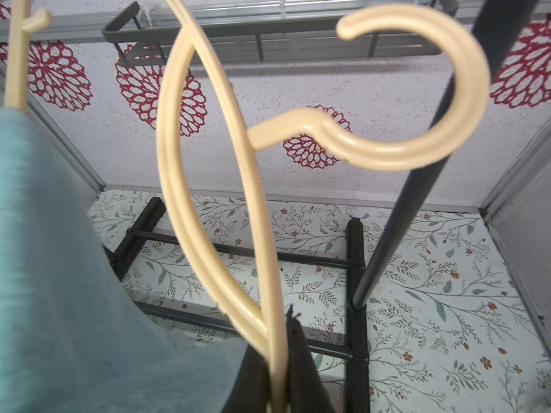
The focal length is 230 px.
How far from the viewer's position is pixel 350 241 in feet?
1.76

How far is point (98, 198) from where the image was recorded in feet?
2.48

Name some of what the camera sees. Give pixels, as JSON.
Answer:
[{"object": "cream hanger", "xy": [398, 157]}]

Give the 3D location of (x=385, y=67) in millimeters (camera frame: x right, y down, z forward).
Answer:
(208, -244, 428)

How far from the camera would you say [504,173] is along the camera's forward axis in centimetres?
52.9

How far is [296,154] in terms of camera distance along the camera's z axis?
604 millimetres

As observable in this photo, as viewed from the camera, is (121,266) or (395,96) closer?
(395,96)

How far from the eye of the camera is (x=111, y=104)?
1.896 ft

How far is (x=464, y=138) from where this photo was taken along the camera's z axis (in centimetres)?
7.5

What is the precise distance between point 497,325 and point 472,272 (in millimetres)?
99

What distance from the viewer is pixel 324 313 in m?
0.48

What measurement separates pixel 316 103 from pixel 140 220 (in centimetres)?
53.3

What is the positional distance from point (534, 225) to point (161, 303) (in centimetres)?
82.3

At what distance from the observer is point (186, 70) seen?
9.2 centimetres

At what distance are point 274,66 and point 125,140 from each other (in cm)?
47.7

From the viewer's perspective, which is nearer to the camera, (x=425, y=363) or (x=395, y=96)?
(x=425, y=363)

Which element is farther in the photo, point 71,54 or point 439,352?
point 71,54

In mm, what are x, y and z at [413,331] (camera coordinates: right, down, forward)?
(262, 223, 440)
